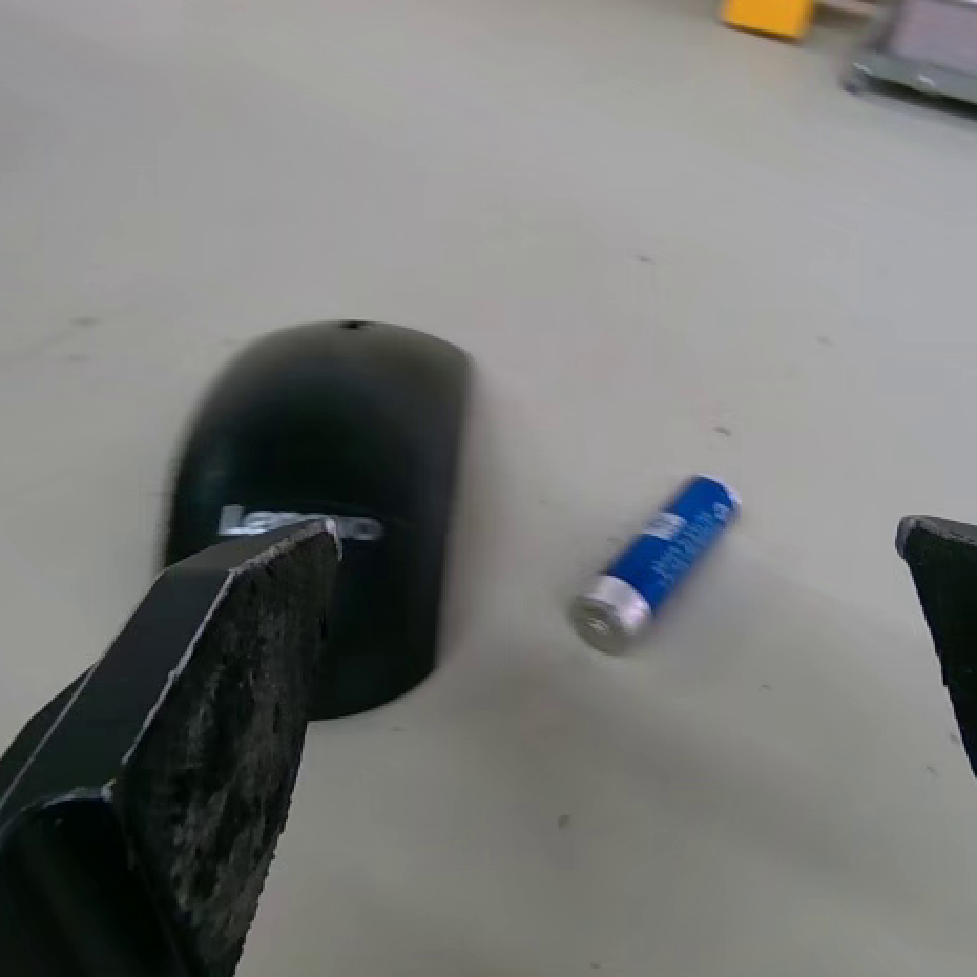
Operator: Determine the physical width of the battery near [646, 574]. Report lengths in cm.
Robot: 1.3 cm.
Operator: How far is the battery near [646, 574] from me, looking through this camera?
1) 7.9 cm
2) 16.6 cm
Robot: 2
